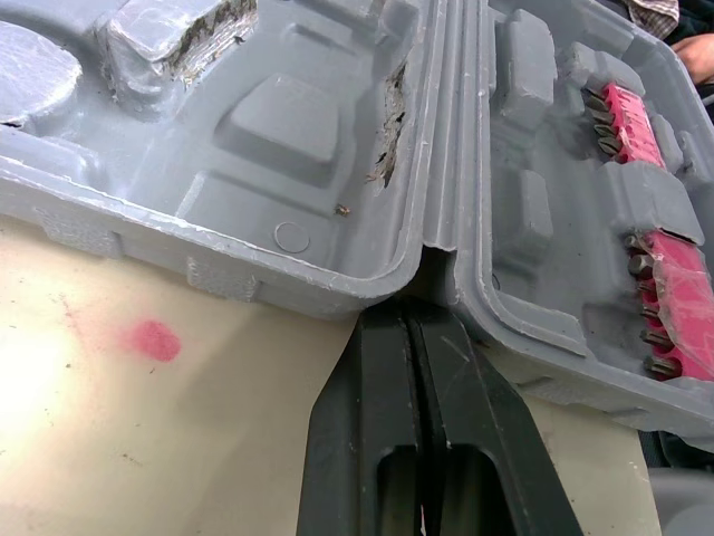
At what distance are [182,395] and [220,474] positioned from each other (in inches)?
0.60

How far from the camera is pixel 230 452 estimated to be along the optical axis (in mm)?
78

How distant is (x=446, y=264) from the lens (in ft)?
0.290

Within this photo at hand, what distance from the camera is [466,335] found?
78 millimetres

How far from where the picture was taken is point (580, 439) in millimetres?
109

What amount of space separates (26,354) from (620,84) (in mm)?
208

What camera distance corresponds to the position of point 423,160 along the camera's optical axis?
0.099 metres

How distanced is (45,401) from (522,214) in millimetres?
114

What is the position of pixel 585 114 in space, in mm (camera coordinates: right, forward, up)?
(84, 166, 59)

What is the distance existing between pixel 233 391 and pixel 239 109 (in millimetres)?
63

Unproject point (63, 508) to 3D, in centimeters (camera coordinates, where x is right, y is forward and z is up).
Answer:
(-4.5, 6.6, -3.6)

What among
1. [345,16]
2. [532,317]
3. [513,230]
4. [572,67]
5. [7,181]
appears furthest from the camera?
[572,67]

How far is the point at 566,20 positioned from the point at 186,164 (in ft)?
0.623

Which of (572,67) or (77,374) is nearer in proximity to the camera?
(77,374)

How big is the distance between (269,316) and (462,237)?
43 mm

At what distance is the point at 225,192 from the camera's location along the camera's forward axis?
96 mm

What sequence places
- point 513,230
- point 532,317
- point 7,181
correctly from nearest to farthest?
1. point 7,181
2. point 532,317
3. point 513,230

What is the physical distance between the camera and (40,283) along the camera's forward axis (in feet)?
0.258

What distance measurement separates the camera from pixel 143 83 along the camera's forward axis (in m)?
0.093

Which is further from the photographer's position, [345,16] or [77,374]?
[345,16]

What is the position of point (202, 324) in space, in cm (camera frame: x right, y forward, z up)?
(-3.1, 8.6, -1.1)

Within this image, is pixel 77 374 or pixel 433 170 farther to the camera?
pixel 433 170

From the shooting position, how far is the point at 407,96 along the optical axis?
0.386 feet
